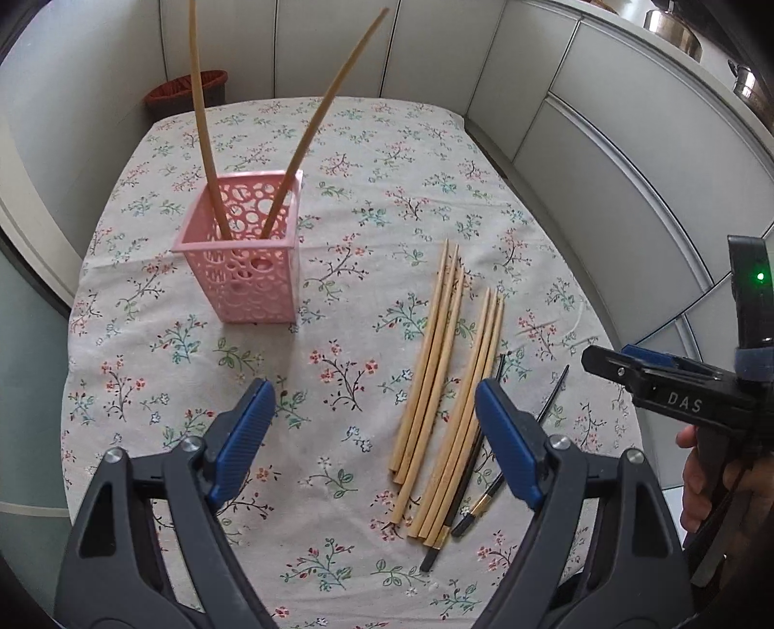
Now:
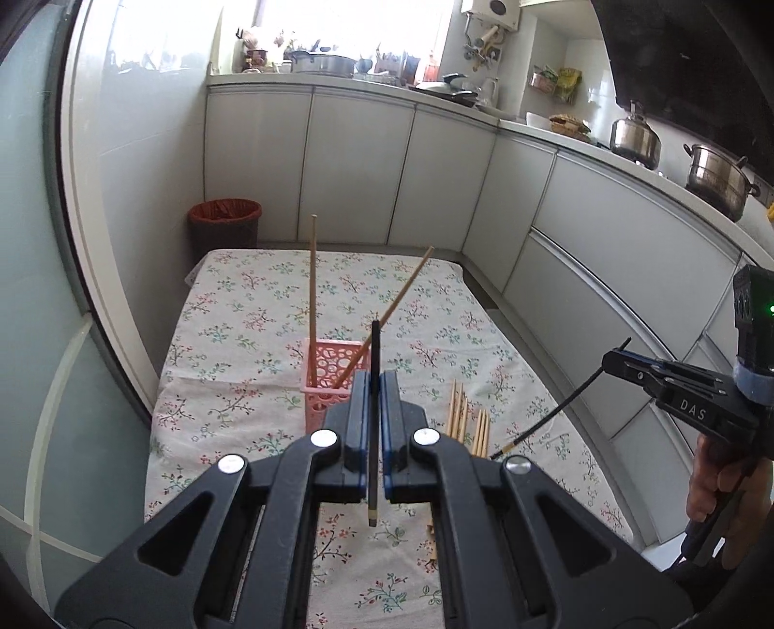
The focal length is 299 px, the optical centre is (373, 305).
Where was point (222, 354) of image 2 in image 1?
[141, 228]
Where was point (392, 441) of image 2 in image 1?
moved
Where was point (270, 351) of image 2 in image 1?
hidden
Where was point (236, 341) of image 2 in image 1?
[160, 209]
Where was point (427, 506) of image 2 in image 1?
[390, 437]
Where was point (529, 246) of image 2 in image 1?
[546, 112]
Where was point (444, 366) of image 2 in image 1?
[432, 220]
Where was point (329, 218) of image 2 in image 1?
[310, 78]
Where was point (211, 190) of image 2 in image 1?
[173, 69]
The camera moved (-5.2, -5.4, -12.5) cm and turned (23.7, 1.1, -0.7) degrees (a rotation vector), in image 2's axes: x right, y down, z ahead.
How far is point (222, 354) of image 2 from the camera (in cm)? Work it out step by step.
In image 1: (141, 228)
Lens distortion: too large to triangulate
Estimated depth ≈ 39.5 cm
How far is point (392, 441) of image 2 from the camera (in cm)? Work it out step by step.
In image 1: it moved, so can't triangulate
Estimated depth ≈ 7.8 cm
